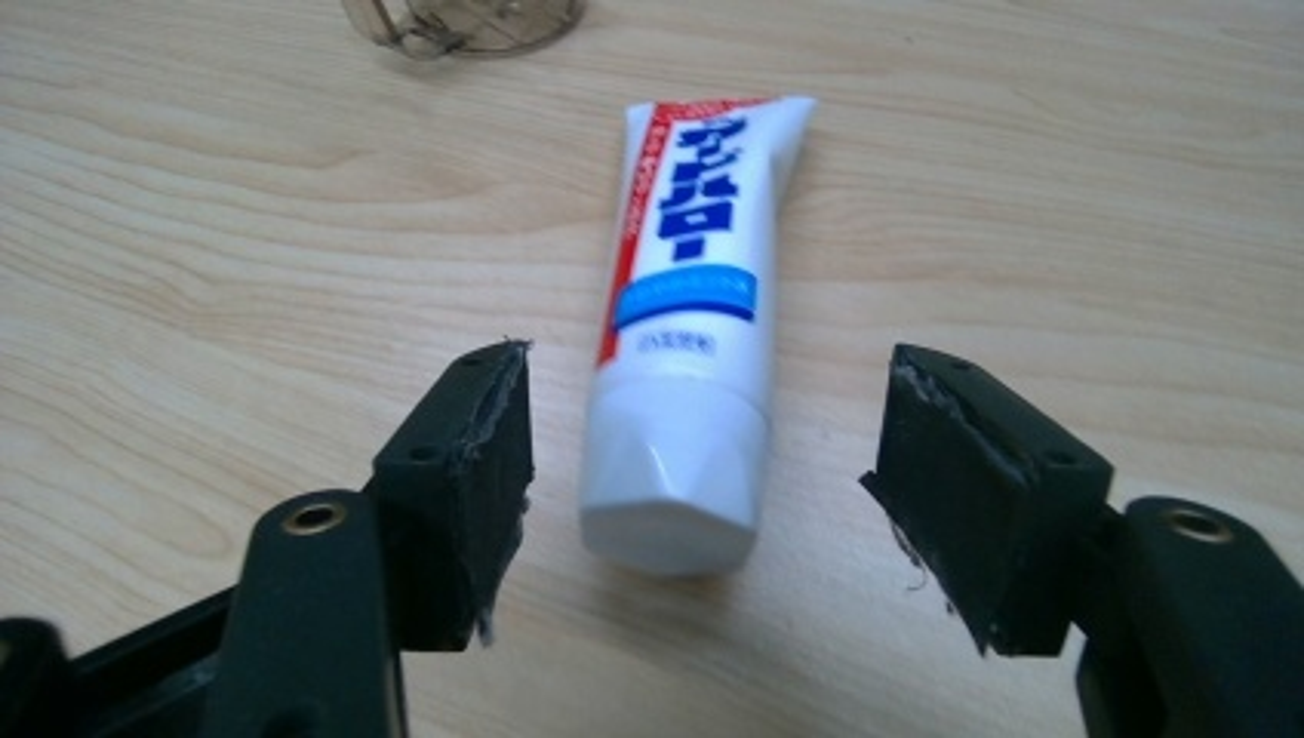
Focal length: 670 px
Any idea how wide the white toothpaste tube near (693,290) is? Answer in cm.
Around 3.7 centimeters.
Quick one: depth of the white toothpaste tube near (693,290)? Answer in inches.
Around 5.6 inches.
